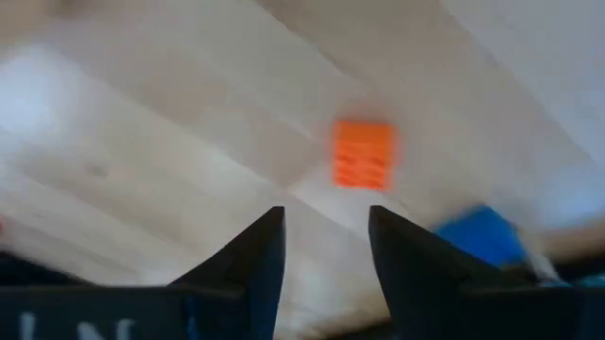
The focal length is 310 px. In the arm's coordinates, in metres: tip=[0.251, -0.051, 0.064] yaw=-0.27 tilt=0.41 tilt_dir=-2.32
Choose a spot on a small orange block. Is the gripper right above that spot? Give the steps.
Small orange block: pixel (364, 140)
Going straight down, the gripper lands at: (352, 109)
Offset right in the picture ≈ 0.008 m
Offset up in the picture ≈ -0.008 m
Picture right, in the arm's axes = (cos(yaw), sin(yaw)) = (cos(-0.27), sin(-0.27)) = (0.964, -0.267)
Picture up, in the arm's axes = (-sin(yaw), cos(yaw)) = (0.267, 0.964)
Move = offset right × picture right + offset up × picture up = 0.008 × (0.964, -0.267) + (-0.008) × (0.267, 0.964) = (0.006, -0.010) m
Target = tip + move = (0.251, -0.051) + (0.006, -0.010) = (0.257, -0.061) m
Length of the move = √(0.006² + (-0.010)²) = 0.012 m
Lined up (within 0.02 m)? 0.012 < 0.02, so yes
